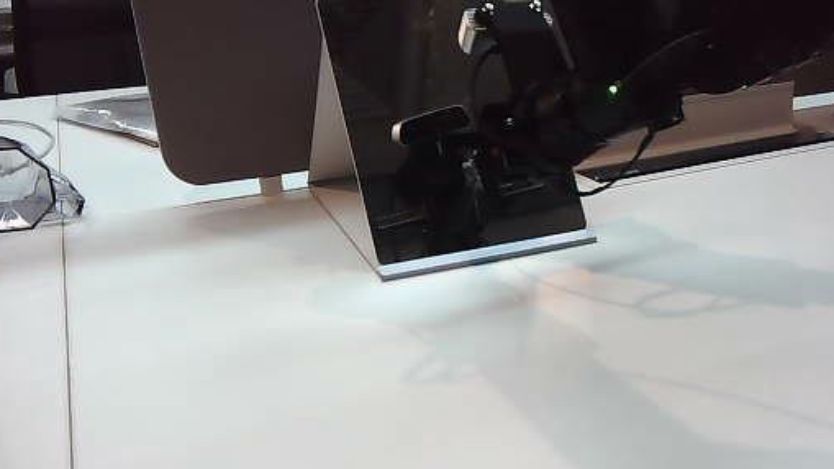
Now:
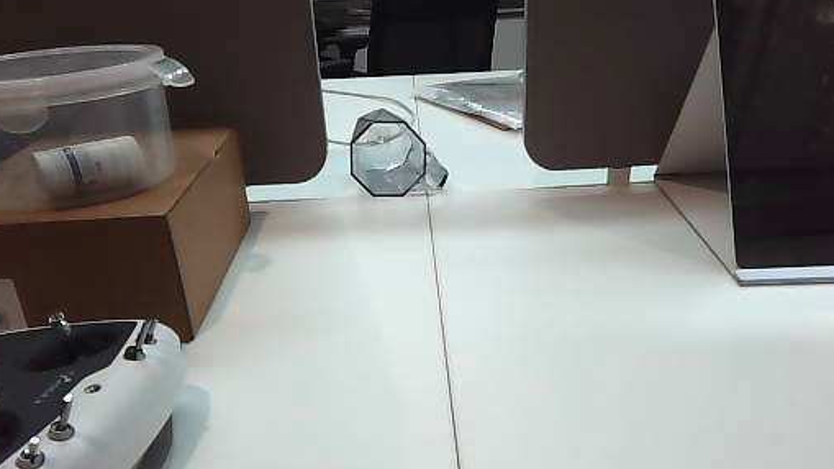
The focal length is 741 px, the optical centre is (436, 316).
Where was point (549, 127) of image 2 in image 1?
[186, 142]
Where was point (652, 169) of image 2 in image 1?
[305, 176]
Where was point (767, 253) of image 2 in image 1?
[404, 247]
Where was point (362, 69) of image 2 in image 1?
[13, 91]
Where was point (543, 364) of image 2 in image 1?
[180, 391]
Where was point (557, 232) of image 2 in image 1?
[207, 249]
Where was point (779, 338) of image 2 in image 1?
[410, 325]
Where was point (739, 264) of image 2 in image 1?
[381, 261]
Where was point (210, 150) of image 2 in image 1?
out of view
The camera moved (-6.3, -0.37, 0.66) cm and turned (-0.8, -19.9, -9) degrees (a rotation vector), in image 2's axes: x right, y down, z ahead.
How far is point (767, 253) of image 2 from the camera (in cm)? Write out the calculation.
Same point in image 1: (404, 247)
Lens distortion: small
With the camera's turn undone = (404, 247) rotated by (0.8, 19.9, 9) degrees = (681, 249)
Shift in x = 681 − 767 = -86 px
Pixels from centre = 681 − 436 = 245 px
Depth = (focal length × move right − pixels from centre × move ahead) / shift = (741 × (-6.3) − 245 × 0.66) / (-86) = (-4668.3 − 161.7) / (-86) = -4830 / (-86) = 56.2 cm
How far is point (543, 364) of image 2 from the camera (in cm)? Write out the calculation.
Same point in image 1: (180, 391)
Lens distortion: small
With the camera's turn undone = (180, 391) rotated by (0.8, 19.9, 9) degrees = (439, 358)
Shift in x = 439 − 543 = -104 px
Pixels from centre = 439 − 436 = 3 px
Depth = (focal length × move right − pixels from centre × move ahead) / shift = (741 × (-6.3) − 3 × 0.66) / (-104) = (-4668.3 − 1.98) / (-104) = -4670.28 / (-104) = 44.9 cm
